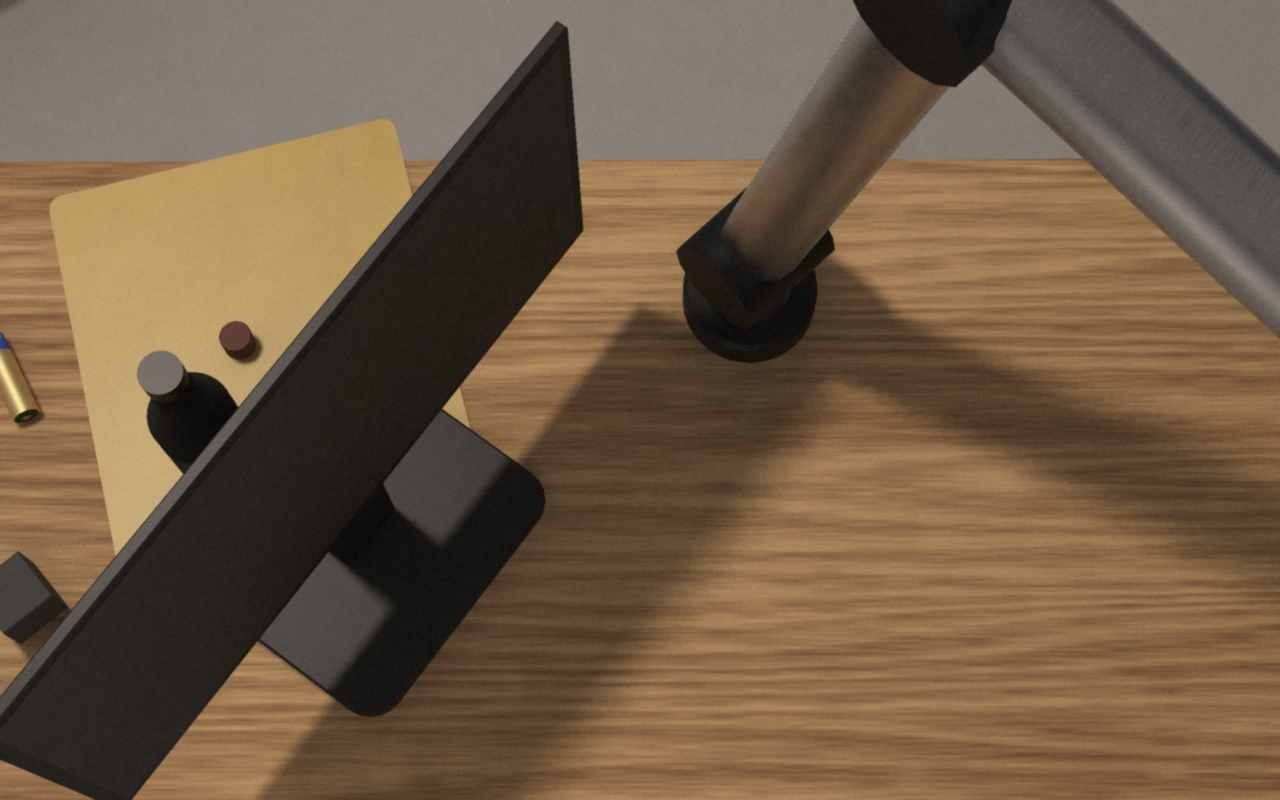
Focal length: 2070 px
> Give me the range from the camera to the cylinder at x=237, y=340. Reply in plain English.
Around 1.57 metres.
> What's the distance to the block at x=26, y=599 from the camera position? Reply in plain English.
It's roughly 1.49 metres from the lens.
> The block at x=26, y=599 is how far from the monitor at x=330, y=477? Reply in plain English.
It comes to 0.32 metres.
> Please report the distance between the lens and the spot at pixel x=298, y=488. Reply in plain English.
Estimated at 1.28 metres.
> Is the spot at pixel x=597, y=377 set back farther from the camera than the monitor at x=330, y=477?
yes
> Give me the range from the camera to the spot at pixel x=1198, y=230. Reply in plain English.
I'd say 0.93 metres.
